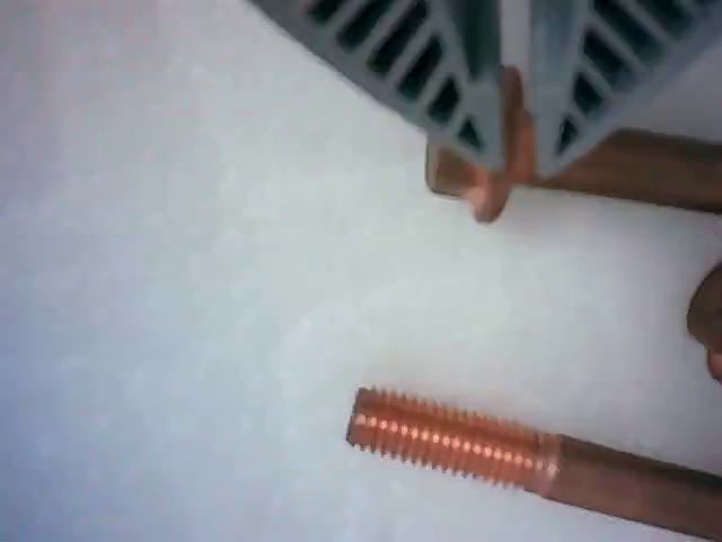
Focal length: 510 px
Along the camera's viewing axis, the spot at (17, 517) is 15.1 centimetres out.
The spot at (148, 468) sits 15.2 centimetres from the camera.
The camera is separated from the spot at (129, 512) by 15.0 centimetres.
